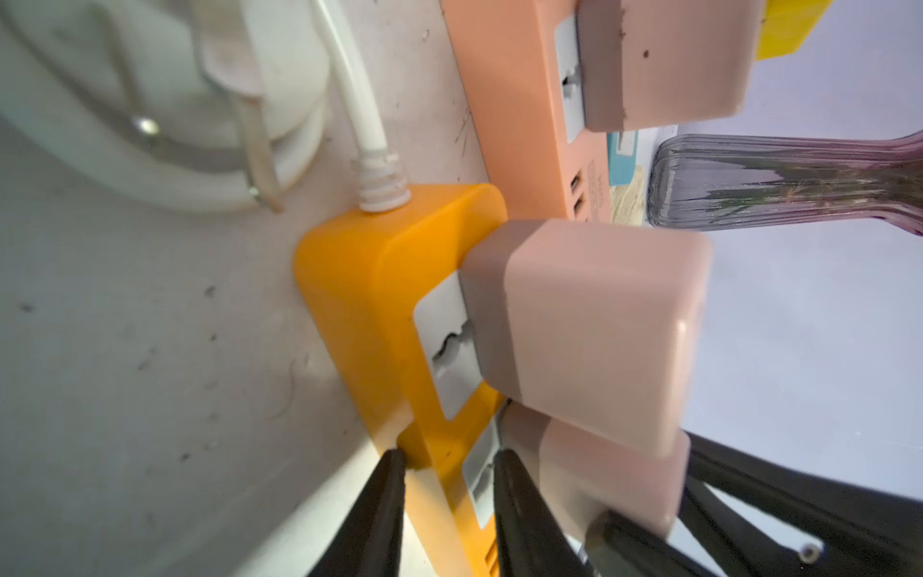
You're trying to reach the orange power strip at pixel (359, 280). Move left or right?
Left.
What up/down adjustment of the end effector, in its own frame, centers it on the orange power strip at pixel (359, 280), in cm?
Up: 6.1 centimetres.
